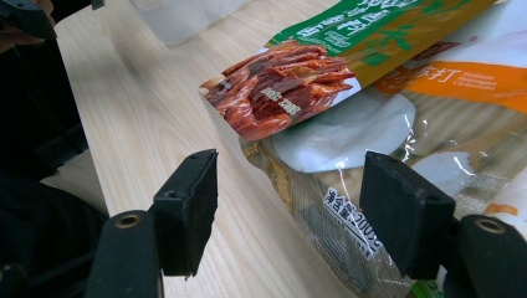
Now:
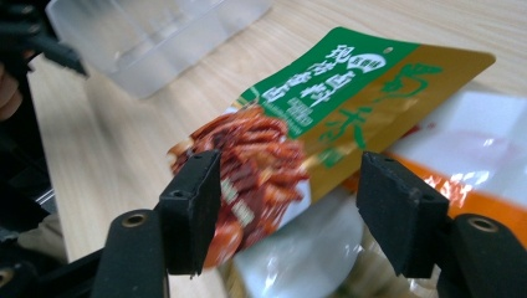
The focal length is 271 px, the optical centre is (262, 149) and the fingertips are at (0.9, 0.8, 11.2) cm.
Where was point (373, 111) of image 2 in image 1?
[414, 26]
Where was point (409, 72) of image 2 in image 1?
out of view
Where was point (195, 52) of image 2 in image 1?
[227, 4]
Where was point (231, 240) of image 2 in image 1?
[280, 124]
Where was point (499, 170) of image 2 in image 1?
out of view
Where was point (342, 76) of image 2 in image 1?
[376, 13]
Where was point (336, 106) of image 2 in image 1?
[374, 30]
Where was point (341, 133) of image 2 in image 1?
[383, 45]
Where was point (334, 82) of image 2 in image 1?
[369, 18]
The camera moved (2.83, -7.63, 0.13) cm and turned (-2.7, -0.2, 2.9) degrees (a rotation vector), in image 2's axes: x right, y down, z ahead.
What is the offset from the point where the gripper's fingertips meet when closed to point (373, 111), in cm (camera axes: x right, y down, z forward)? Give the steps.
Match in image 1: (414, 26)
Lens distortion: small
Corrected for the turn = (414, 26) rotated by (2.7, 0.2, -2.9) degrees = (412, 2)
Shift in y = 2 - 111 = -109 px
Pixels from centre = 2 - 149 = -147 px
Depth = (focal length * move down - pixels from centre * move ahead) / shift = (271 * (-7.63) - (-147) * 0.13) / (-109) = (-2067.73 - (-19.11)) / (-109) = -2048.62 / (-109) = 18.8 cm
Right of the camera = (x - centre x) * depth / focal length = (373 - 262) * 18.8 / 271 = 7.7 cm
Down from the camera = (y - centre y) * depth / focal length = (111 - 149) * 18.8 / 271 = -2.6 cm
From the fingertips = (right, down, depth) - fingertips = (7.7, -2.6, 18.8) - (0.9, 0.8, 11.2) = (6.8, -3.4, 7.6) cm
Is that point where the fingertips would close? no
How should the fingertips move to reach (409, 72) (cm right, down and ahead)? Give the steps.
Match in image 1: out of view, so can't triangulate
Estimated depth ~ 19.7 cm
Right of the camera ~ 10.8 cm
Down from the camera ~ -5.7 cm
From the fingertips = (right, down, depth) - fingertips = (10.8, -5.7, 19.7) - (0.9, 0.8, 11.2) = (9.9, -6.5, 8.5) cm
Is that point where the fingertips would close? no
